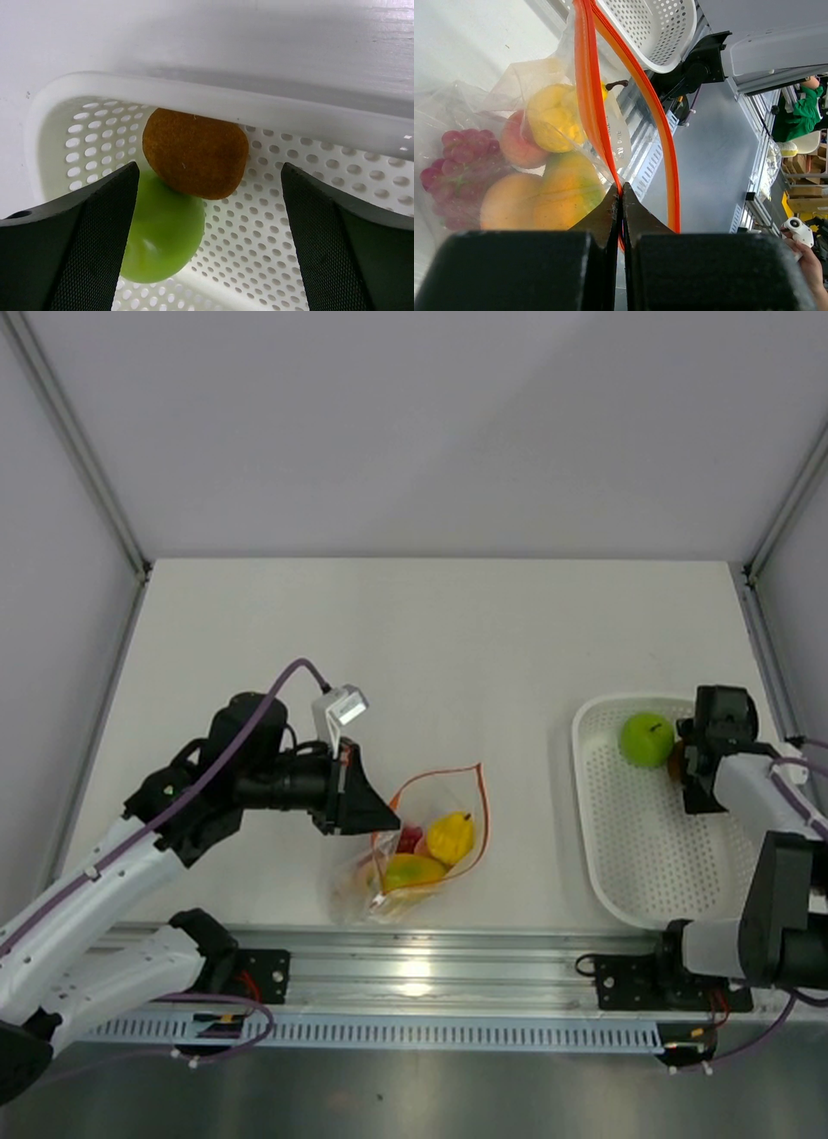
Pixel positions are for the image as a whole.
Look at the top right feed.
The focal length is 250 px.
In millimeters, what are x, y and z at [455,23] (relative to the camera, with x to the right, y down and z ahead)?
(-196, -157, 293)

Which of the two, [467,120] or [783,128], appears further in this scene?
[783,128]

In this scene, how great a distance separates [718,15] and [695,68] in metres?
0.360

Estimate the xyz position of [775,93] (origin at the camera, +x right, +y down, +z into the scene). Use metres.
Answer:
(0.637, -0.267, 1.050)

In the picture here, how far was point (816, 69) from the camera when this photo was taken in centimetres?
64.4

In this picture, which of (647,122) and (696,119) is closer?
(647,122)

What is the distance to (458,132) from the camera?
0.287 meters

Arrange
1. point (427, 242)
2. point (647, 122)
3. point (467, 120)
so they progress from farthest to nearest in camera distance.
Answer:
point (647, 122) → point (467, 120) → point (427, 242)

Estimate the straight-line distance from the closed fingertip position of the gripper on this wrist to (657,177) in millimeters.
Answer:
367

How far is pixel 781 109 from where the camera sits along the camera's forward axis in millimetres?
1217

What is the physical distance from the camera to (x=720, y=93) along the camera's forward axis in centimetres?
72.0

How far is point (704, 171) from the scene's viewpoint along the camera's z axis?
629mm

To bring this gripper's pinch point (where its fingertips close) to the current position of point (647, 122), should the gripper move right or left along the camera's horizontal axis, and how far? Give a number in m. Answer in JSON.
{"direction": "right", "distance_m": 0.049}

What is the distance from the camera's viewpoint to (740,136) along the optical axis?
0.785m

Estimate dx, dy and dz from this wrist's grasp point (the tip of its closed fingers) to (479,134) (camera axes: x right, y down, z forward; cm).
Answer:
(-16.5, -4.4, 14.2)

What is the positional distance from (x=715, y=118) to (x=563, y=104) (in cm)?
54.4

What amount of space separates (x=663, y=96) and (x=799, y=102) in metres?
1.022

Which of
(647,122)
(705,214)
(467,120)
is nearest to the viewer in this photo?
(467,120)

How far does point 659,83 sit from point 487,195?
38.0 cm

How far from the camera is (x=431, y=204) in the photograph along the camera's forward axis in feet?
0.863

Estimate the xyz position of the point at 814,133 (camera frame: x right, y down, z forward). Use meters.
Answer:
(1.182, -0.151, 1.550)

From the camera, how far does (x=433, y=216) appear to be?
265 millimetres

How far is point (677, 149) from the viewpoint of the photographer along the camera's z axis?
0.560m

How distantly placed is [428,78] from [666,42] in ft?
1.334

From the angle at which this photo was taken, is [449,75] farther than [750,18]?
No

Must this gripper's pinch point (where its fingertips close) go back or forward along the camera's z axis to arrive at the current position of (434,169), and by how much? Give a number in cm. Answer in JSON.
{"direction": "forward", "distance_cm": 11.7}

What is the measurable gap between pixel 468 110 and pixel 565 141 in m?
0.151
